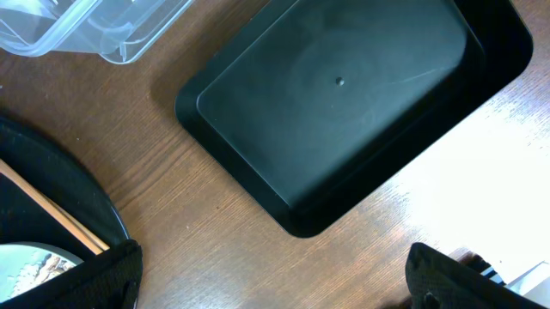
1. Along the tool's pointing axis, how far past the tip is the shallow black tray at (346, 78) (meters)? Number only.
0.206
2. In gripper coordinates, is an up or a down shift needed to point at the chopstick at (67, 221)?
down
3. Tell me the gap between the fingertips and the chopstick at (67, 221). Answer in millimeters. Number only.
296
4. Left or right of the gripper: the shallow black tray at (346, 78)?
right
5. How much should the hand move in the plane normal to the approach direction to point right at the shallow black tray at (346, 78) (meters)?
right 0.071, then up 0.025
